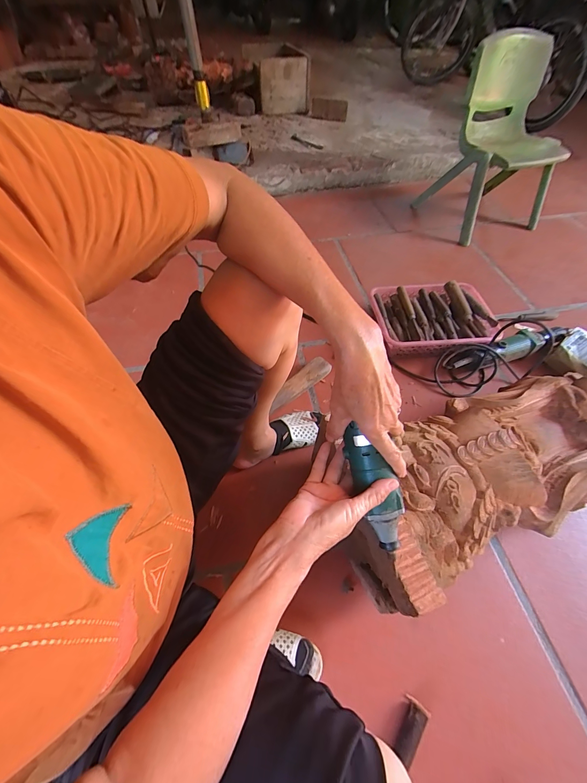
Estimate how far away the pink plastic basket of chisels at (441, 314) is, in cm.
88.9
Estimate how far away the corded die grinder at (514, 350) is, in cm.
85.1
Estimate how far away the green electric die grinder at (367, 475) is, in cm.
38.3
